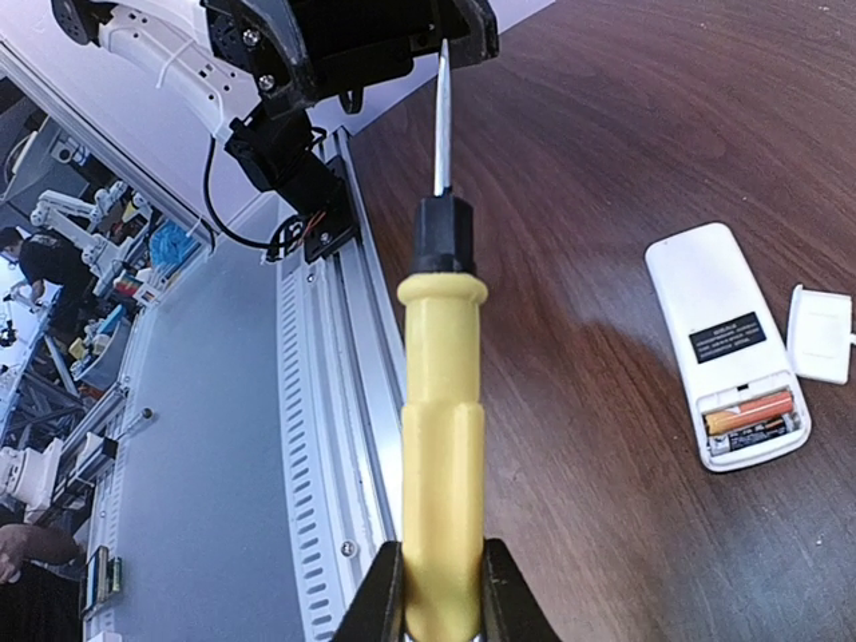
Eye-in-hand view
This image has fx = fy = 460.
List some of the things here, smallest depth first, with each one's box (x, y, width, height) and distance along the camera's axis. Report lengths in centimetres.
black battery: [709, 415, 87, 41]; 15.5 cm
orange battery: [705, 391, 88, 45]; 16.5 cm
white battery cover: [786, 285, 67, 99]; 16.9 cm

